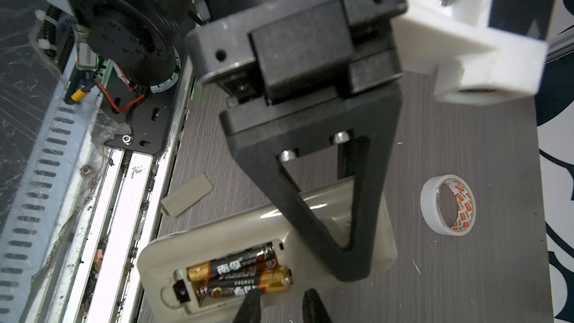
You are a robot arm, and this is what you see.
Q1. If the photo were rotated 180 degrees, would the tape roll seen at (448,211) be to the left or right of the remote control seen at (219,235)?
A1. Left.

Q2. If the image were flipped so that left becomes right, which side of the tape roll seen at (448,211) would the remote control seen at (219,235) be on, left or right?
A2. Right.

